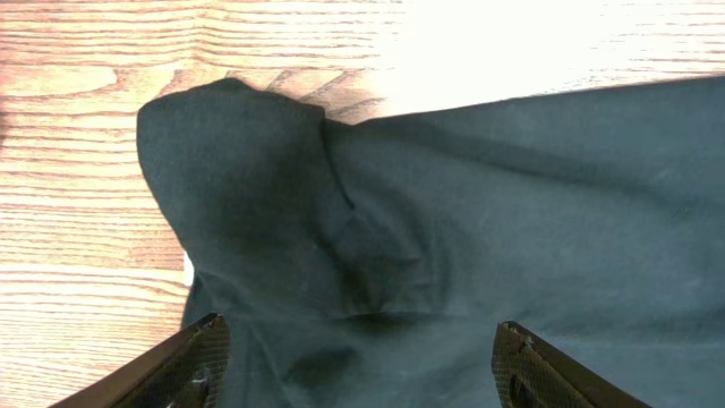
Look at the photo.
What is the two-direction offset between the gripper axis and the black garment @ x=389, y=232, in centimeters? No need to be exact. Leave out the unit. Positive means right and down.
(2, 4)
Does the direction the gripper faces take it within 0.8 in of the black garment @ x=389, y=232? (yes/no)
No
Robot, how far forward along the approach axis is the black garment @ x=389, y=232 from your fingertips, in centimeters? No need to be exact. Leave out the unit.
11
